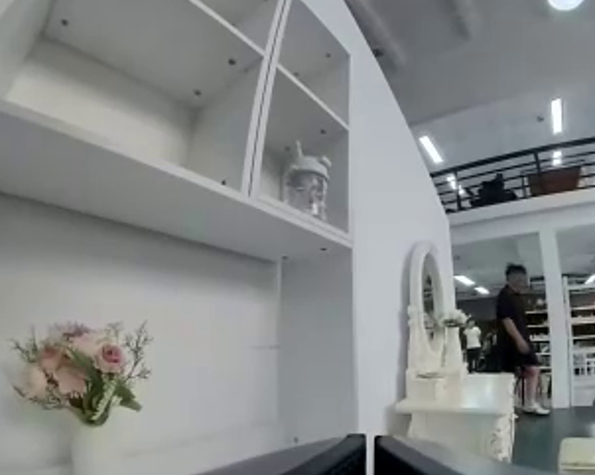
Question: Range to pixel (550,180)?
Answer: I'd estimate 10.0 feet.

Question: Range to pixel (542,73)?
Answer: I'd estimate 11.7 feet.

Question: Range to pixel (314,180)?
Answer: I'd estimate 2.0 feet.

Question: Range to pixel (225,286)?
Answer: I'd estimate 2.2 feet.

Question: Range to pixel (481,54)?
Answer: I'd estimate 13.0 feet.

